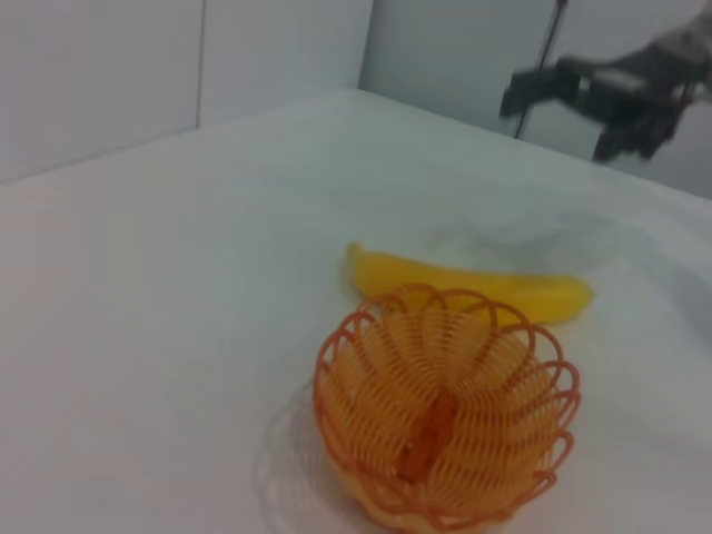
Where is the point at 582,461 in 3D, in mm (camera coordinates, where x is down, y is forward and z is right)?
(103, 368, 126)

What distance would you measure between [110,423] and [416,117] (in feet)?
2.219

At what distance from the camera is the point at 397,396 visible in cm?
36.6

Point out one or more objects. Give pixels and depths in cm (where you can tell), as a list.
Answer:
- banana [467, 286]
- basket [446, 418]: 36.4 cm

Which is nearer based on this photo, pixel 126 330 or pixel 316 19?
pixel 126 330

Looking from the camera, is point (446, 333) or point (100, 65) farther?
point (100, 65)

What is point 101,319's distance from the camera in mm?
401

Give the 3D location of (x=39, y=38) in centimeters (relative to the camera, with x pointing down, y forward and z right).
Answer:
(-17.0, 50.2, -22.6)

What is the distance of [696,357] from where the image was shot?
19.20 inches

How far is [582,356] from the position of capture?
46.1 centimetres

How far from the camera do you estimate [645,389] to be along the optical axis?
17.31 inches

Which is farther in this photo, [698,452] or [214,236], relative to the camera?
[214,236]

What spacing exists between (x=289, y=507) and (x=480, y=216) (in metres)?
0.406

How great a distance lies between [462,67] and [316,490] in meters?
0.754

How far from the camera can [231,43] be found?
0.705m

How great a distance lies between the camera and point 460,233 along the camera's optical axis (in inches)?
23.79

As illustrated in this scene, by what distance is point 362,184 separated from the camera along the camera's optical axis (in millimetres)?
664

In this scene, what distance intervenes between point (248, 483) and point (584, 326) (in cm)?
29.1
